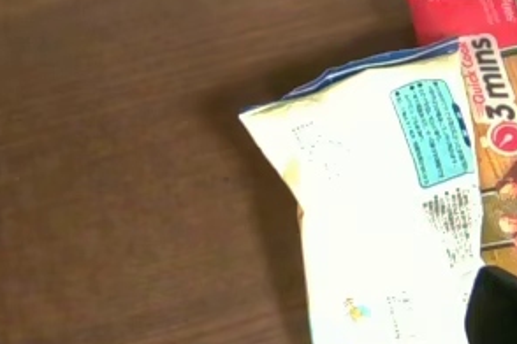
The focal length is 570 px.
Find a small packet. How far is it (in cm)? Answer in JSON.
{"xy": [361, 137], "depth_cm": 32.5}
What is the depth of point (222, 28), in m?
0.409
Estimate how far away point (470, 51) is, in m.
0.335
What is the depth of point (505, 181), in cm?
31.2
